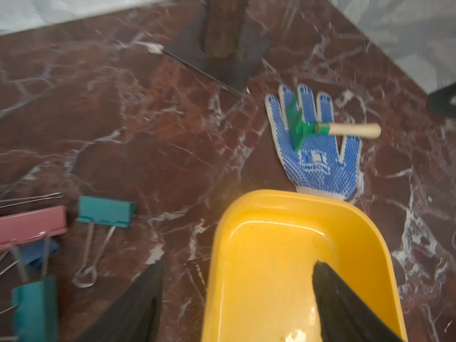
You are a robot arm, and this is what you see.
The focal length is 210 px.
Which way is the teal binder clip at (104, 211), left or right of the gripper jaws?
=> left
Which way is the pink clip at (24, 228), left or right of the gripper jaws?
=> left
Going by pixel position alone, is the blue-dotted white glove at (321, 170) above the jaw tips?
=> yes
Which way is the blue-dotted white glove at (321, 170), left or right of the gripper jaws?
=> right
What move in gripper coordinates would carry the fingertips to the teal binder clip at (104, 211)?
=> left: 0.139 m / down: 0.061 m / forward: 0.109 m
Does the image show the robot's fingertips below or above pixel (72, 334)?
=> above
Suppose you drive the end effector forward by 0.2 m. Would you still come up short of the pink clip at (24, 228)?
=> no
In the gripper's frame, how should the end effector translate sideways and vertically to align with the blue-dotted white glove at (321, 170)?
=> right: 0.119 m / down: 0.061 m
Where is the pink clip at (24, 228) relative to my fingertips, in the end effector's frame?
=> left: 0.192 m / down: 0.052 m / forward: 0.078 m
